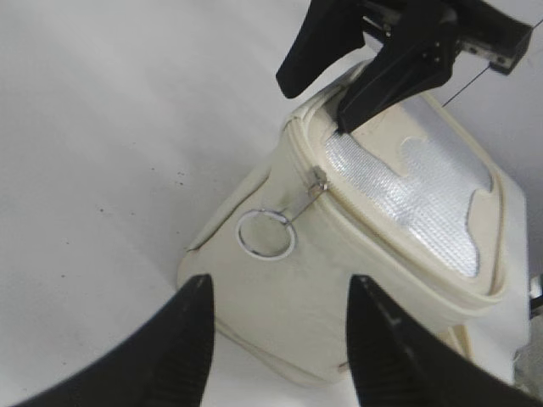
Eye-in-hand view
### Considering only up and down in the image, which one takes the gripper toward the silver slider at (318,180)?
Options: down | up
up

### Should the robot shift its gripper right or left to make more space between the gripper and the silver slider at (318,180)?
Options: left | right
left

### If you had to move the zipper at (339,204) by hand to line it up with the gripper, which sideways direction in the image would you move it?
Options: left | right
left

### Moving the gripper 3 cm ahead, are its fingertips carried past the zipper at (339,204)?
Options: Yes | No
No

